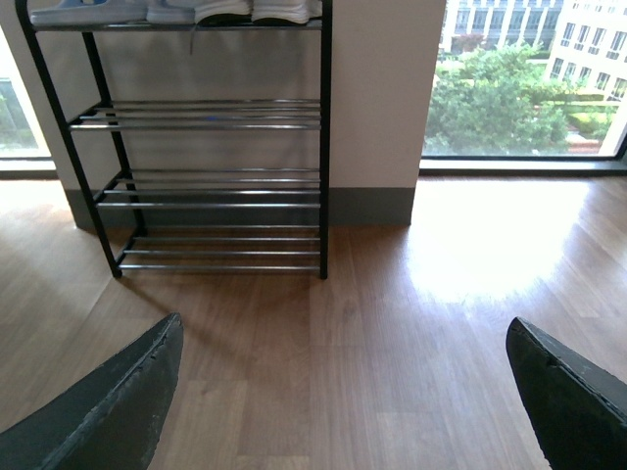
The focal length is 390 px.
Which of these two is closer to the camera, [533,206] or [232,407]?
[232,407]

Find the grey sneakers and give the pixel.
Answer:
(257,11)

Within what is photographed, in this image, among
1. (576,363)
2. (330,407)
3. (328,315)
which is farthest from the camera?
(328,315)

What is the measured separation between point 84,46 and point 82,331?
0.629 metres

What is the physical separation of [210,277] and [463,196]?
0.872 m

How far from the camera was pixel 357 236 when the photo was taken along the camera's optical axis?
1085 mm

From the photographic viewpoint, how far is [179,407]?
2.111 ft

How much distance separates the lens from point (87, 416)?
0.064 meters

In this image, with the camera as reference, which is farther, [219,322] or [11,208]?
[11,208]

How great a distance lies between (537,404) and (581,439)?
0.036 ft

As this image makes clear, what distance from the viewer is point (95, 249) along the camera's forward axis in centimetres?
102.7

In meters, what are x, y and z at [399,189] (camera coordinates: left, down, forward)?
(-0.237, -0.140, 1.085)

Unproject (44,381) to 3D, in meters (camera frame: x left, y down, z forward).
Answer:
(0.470, 0.247, 0.674)

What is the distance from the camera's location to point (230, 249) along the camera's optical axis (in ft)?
3.372

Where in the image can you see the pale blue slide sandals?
(109,13)

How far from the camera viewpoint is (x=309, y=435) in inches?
23.75

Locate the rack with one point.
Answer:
(211, 147)

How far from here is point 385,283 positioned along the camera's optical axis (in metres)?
0.904

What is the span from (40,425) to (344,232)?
1055 millimetres

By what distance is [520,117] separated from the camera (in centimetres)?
137.8
